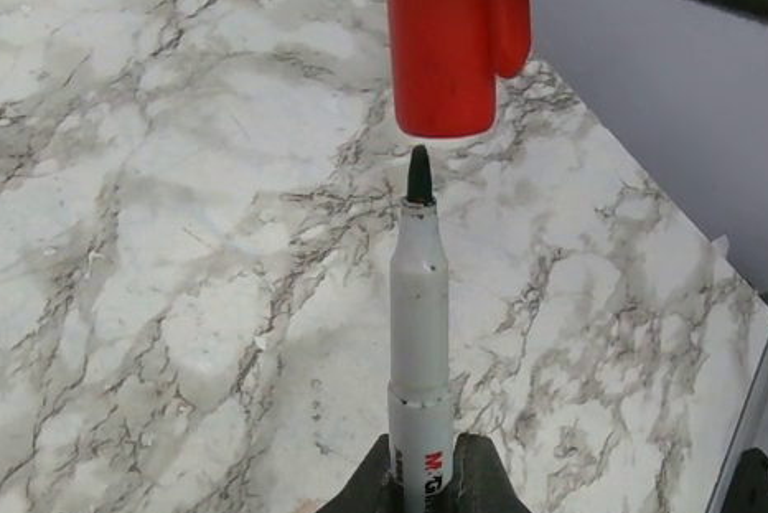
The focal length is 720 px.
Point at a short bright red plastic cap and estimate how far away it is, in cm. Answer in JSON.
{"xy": [452, 48], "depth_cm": 6.9}
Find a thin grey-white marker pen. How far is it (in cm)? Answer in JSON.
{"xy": [419, 329], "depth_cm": 9.9}
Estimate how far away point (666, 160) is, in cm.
66.9
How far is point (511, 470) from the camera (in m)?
0.44
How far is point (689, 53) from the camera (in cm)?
59.4
